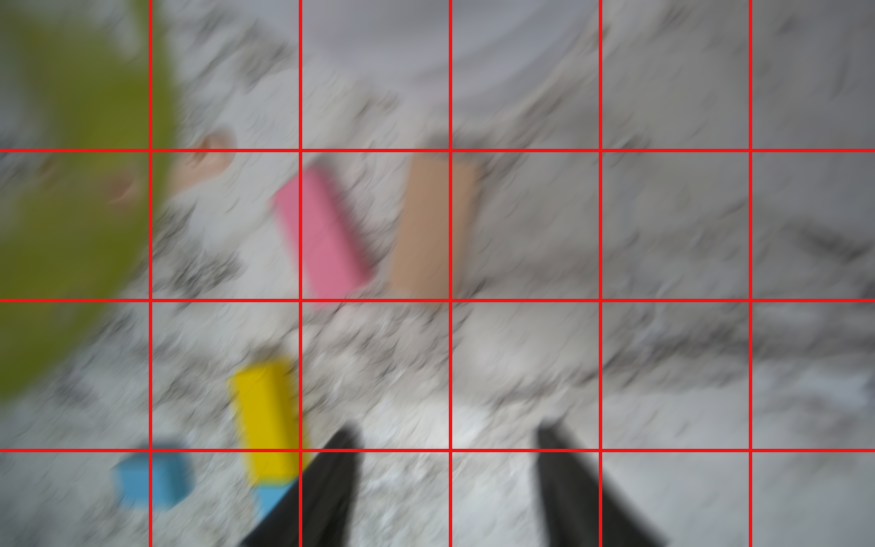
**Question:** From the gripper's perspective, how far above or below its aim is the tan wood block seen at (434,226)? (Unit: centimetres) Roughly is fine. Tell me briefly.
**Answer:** Just 4 cm up.

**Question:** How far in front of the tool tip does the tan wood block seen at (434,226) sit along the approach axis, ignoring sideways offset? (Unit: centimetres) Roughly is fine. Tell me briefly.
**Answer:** Still 6 cm.

